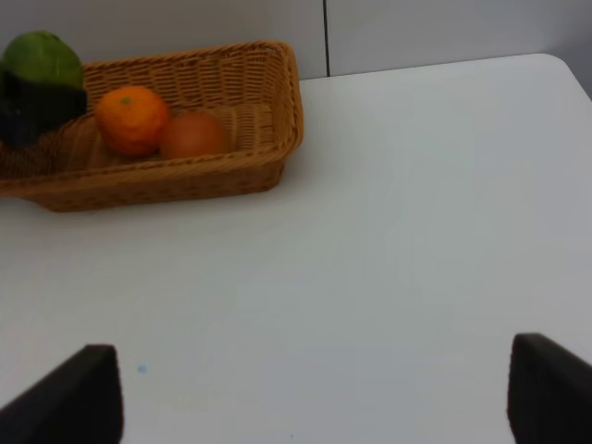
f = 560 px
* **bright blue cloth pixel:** Can't see any bright blue cloth.
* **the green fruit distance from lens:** 448 mm.
